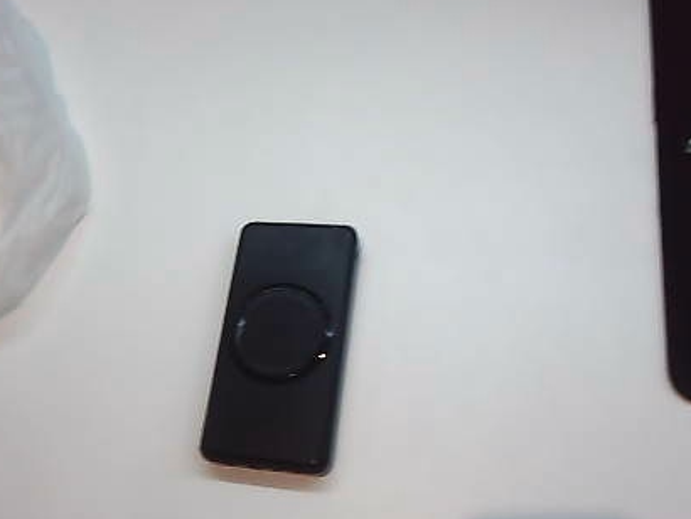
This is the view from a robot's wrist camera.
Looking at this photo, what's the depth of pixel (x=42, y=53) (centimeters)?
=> roughly 54.5cm
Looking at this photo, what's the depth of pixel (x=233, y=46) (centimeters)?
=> roughly 52.8cm
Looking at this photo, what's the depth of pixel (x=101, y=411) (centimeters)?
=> roughly 42.6cm
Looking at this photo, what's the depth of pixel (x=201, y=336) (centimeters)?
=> roughly 43.8cm
